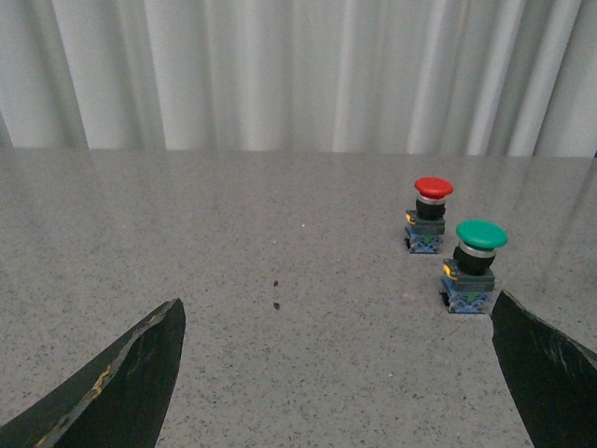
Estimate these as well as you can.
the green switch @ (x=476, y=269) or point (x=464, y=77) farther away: point (x=464, y=77)
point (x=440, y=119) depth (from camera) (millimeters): 678
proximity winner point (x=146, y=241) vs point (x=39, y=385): point (x=39, y=385)
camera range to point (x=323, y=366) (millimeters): 271
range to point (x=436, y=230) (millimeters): 394
